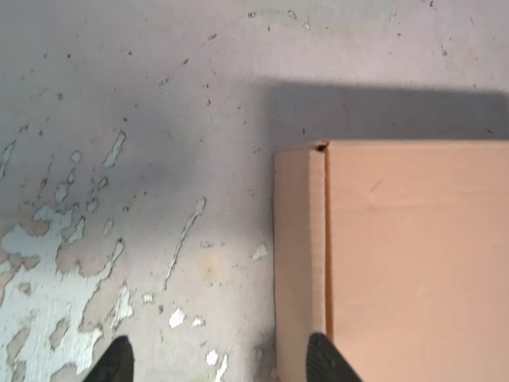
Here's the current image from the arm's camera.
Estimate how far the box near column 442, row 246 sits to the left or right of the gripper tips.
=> Right 3.8 inches.
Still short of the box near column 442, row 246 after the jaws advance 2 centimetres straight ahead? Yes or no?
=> Yes.
